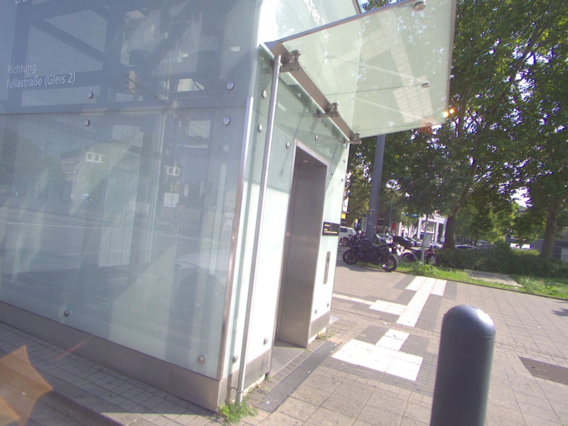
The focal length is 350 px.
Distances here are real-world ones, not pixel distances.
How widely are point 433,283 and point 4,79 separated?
10853mm

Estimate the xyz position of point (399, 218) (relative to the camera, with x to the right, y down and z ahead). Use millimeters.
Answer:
(21980, 1077, 67635)

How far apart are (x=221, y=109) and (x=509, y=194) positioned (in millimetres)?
31216

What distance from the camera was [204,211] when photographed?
8.46ft

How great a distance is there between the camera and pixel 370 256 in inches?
492

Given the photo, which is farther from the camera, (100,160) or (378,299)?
(378,299)

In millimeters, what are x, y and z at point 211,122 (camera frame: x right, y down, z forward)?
(-536, -640, 2581)

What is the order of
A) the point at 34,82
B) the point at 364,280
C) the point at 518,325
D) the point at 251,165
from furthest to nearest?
the point at 364,280, the point at 518,325, the point at 34,82, the point at 251,165

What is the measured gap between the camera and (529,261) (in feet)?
72.3

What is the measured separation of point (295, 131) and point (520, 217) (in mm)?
43448

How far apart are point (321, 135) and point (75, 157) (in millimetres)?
2473

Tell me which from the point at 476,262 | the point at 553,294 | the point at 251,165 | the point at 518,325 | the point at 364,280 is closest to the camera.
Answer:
the point at 251,165

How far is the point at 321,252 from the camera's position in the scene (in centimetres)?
421

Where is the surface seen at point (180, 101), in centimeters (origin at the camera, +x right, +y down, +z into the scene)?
(-79, -82, 269)

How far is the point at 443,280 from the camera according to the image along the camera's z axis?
11.5m

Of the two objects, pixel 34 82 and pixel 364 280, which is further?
pixel 364 280

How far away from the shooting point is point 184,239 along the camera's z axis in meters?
2.61

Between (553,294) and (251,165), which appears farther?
(553,294)

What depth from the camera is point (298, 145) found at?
325 cm

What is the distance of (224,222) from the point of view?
250 cm

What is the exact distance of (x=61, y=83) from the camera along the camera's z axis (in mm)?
3312

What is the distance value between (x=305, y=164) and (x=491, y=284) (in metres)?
10.3

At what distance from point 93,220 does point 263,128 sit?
171 cm
